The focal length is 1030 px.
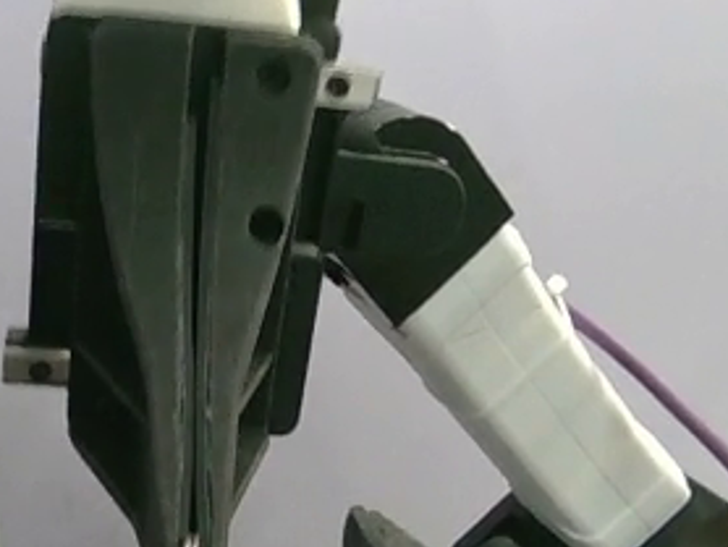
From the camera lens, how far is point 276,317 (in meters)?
0.255

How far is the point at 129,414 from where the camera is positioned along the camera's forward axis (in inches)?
9.40

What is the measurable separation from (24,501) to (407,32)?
44.4 cm

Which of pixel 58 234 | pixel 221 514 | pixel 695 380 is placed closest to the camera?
pixel 221 514

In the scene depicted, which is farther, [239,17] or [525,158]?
[525,158]

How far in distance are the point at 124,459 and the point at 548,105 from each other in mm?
609

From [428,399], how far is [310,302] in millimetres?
542

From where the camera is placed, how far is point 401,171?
0.339 meters

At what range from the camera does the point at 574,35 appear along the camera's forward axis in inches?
30.92

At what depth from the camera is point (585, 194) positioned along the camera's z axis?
2.634 ft

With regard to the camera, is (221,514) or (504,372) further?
(504,372)

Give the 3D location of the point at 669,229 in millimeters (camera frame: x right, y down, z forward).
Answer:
(221, -30, 820)

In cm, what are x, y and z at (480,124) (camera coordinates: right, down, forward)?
(8.0, -10.4, 78.0)

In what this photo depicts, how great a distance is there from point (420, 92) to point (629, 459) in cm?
38.1

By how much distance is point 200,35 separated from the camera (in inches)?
9.21

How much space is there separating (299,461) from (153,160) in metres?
0.587

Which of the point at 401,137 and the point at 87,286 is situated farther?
the point at 401,137

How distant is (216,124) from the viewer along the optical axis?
0.226 m

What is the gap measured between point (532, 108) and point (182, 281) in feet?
1.985

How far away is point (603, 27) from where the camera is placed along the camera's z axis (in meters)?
0.789

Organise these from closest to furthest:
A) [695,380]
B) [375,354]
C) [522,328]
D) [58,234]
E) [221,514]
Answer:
[221,514], [58,234], [522,328], [375,354], [695,380]

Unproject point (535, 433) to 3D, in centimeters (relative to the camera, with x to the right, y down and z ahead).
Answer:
(6.9, 6.6, 43.3)

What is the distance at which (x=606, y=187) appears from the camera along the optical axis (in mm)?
805
